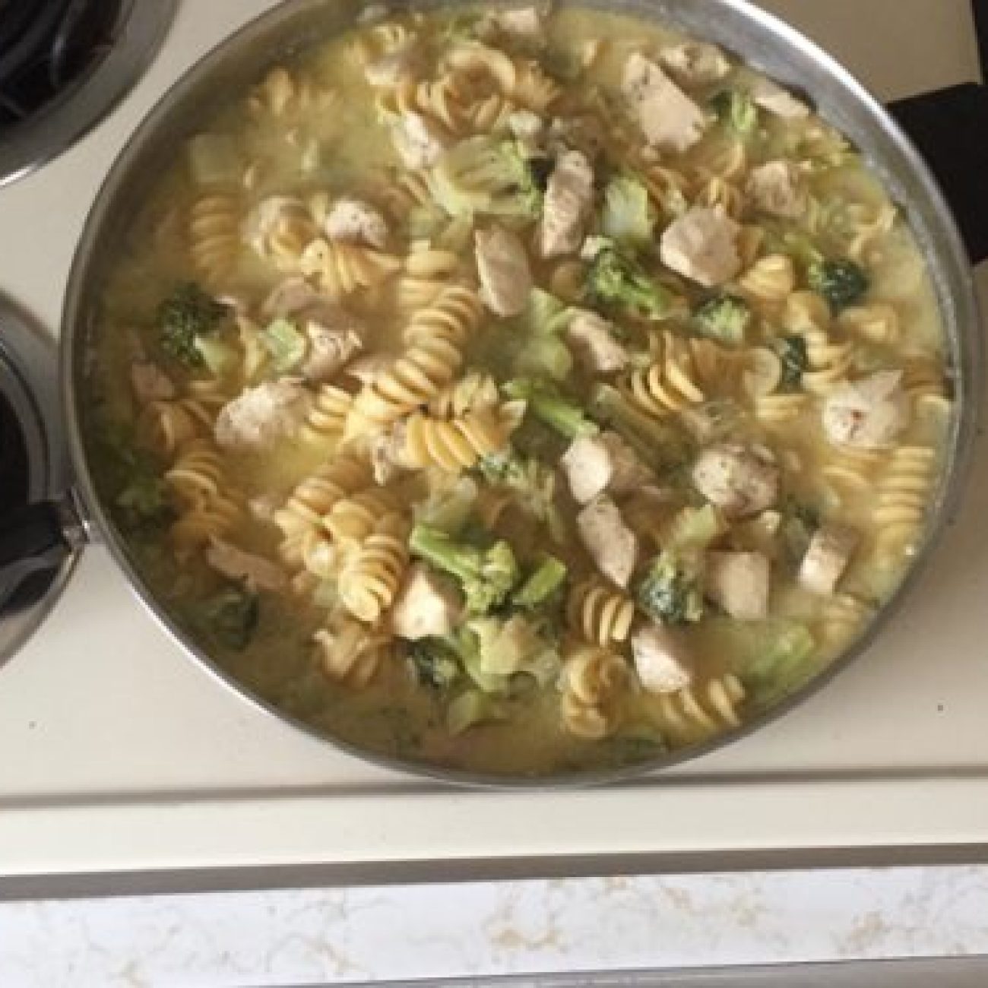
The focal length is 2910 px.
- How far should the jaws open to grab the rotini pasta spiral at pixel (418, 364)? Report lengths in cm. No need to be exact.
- 2 cm
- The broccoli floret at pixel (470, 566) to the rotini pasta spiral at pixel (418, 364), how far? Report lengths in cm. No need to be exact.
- 7 cm
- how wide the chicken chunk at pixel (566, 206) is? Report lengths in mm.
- 14 mm
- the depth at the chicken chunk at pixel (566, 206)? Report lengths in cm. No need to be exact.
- 90 cm
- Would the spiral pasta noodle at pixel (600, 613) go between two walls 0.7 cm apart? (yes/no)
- no
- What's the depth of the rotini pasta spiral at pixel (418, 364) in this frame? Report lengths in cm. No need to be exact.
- 87 cm
